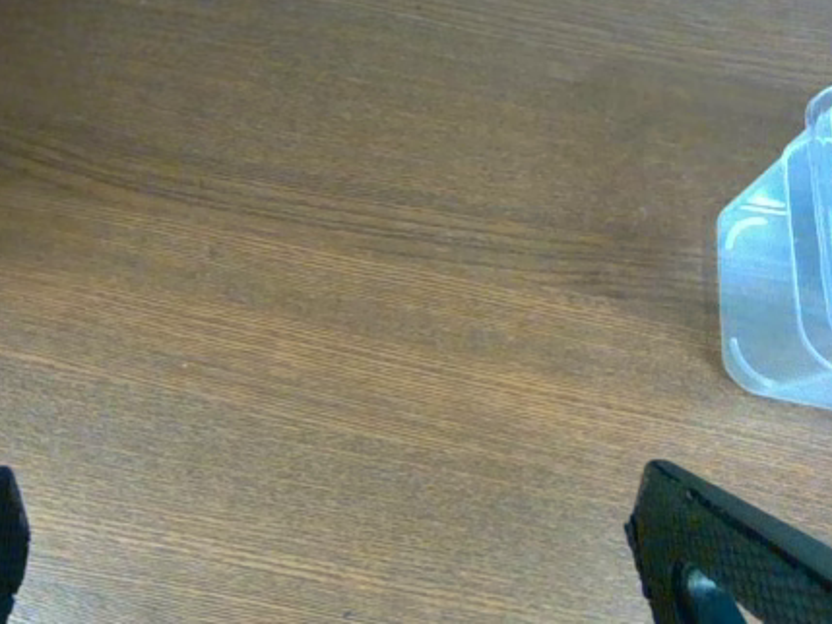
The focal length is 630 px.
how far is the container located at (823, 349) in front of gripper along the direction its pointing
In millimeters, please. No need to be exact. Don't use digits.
one hundred fifty-one millimetres

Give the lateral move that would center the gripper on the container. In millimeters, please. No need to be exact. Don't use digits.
right: two hundred five millimetres

